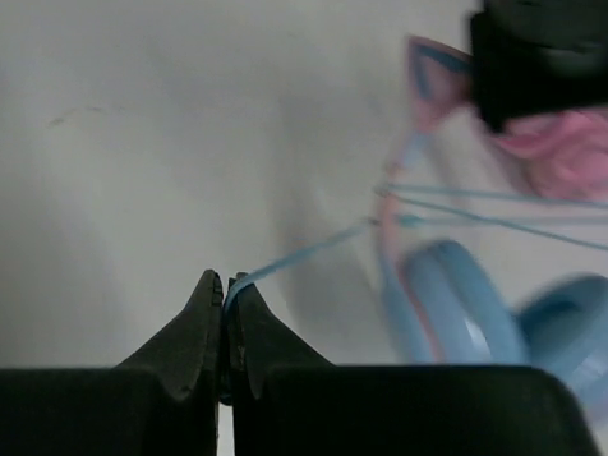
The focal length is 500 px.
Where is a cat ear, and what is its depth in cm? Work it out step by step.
Pixel: (438, 70)
Edge pixels: (439, 44), (439, 121)
Apparent size = 121 - 44 = 77 px
True size: about 4.5 cm
Depth = focal length * true size / apparent size = 500 * 4.5 / 77 = 29.2 cm
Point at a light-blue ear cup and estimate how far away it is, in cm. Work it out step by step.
Pixel: (475, 330)
Edge pixels: (430, 325), (499, 294)
Apparent size = sqrt((499 - 430)^2 + (325 - 294)^2) = 76 px
True size: about 4.1 cm
Depth = focal length * true size / apparent size = 500 * 4.1 / 76 = 27.0 cm
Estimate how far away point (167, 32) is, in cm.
45.5
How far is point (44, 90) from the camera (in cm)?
41.7
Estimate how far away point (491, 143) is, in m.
0.48
